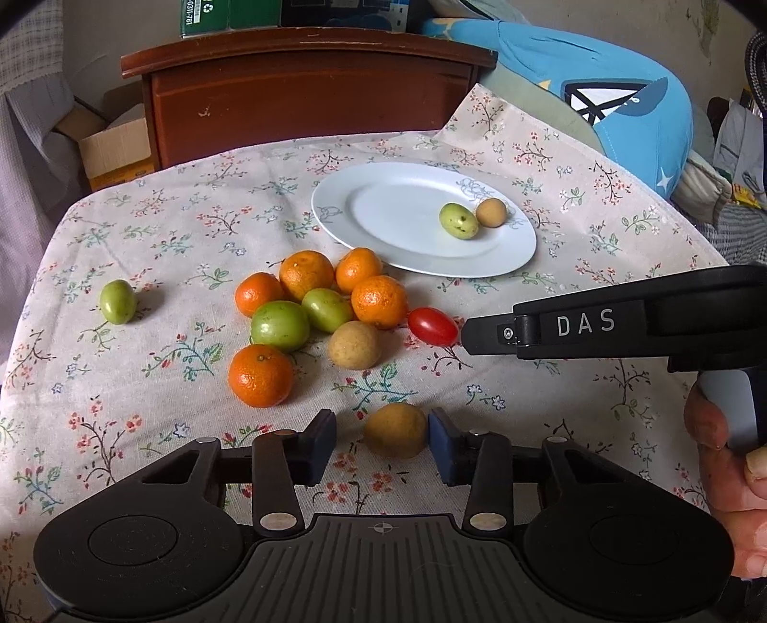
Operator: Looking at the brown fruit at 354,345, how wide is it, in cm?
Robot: About 3.0 centimeters, judging by the image.
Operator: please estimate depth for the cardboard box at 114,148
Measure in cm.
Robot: I'd say 37.4 centimeters.
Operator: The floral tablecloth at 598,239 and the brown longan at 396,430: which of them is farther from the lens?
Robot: Probably the floral tablecloth.
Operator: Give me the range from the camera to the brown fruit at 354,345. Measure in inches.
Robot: 7.2 inches.
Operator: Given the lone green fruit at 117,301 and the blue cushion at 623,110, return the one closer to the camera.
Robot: Closer: the lone green fruit
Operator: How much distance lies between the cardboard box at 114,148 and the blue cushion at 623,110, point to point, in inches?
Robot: roughly 26.6 inches
